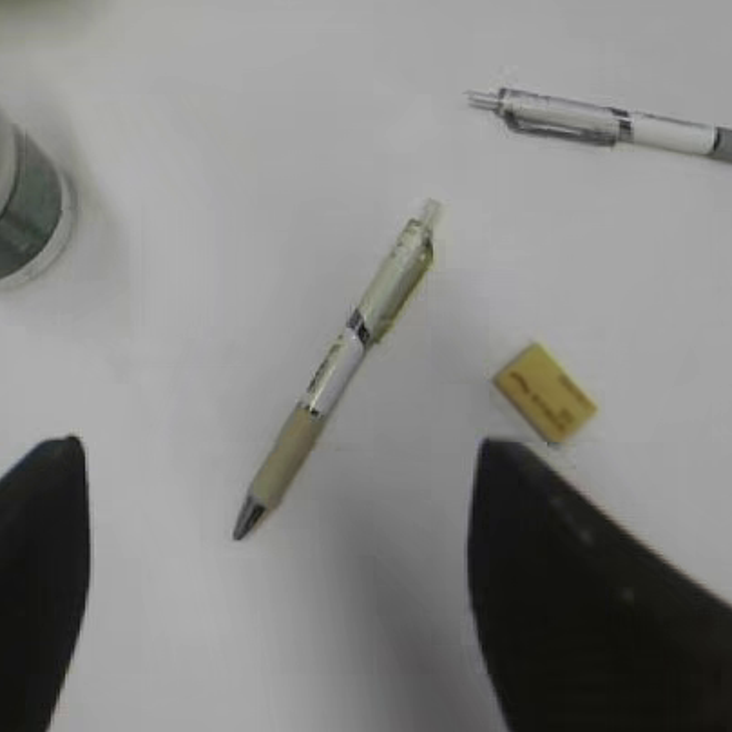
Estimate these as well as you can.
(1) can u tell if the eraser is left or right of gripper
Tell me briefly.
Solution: Right, as far as I can tell.
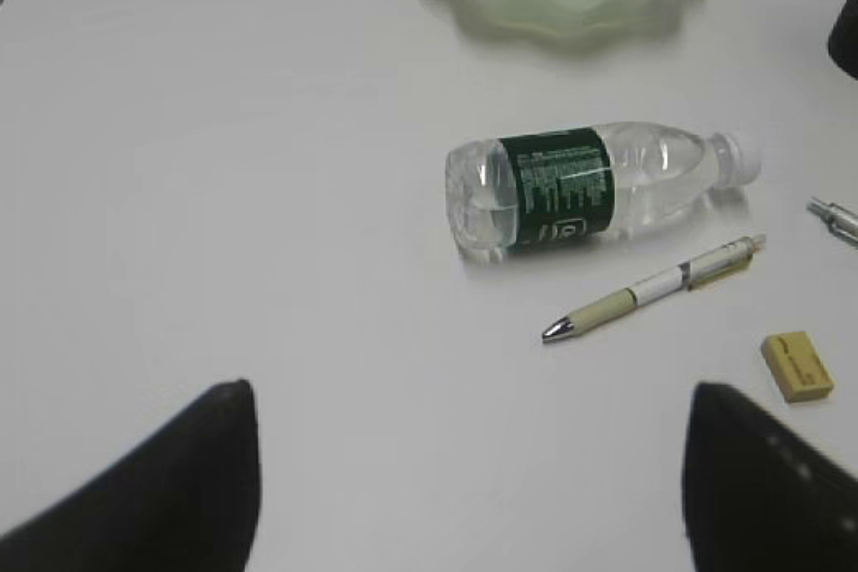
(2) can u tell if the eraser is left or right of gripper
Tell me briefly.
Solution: Right, as far as I can tell.
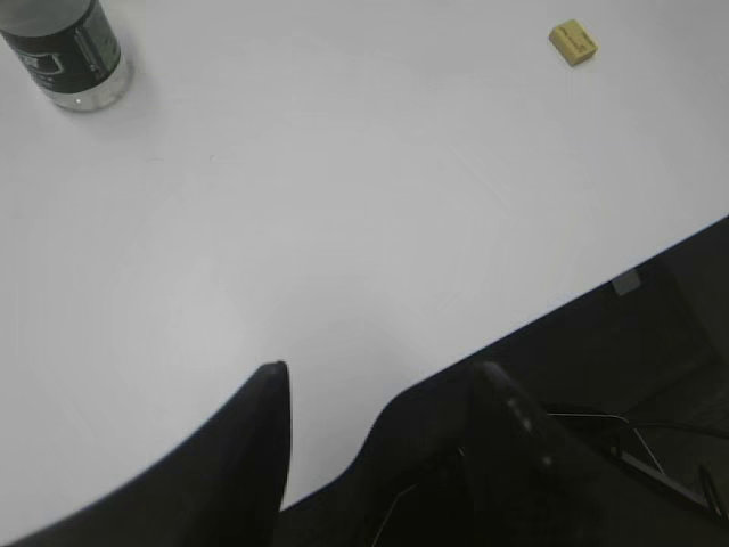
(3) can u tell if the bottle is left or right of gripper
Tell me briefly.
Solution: Left, as far as I can tell.
